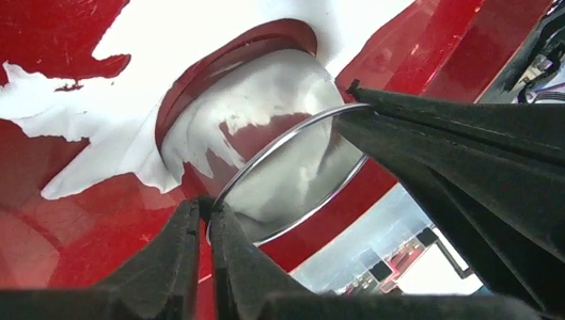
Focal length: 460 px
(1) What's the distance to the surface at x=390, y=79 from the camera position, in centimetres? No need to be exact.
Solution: ~24 centimetres
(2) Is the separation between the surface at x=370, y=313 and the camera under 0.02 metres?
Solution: No
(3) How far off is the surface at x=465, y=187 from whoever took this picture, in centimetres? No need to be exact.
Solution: ~13 centimetres
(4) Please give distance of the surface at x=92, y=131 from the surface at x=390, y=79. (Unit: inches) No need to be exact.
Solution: ~6 inches
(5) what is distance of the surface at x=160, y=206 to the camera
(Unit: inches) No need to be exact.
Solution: ~7 inches
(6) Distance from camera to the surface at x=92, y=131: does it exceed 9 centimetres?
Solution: Yes
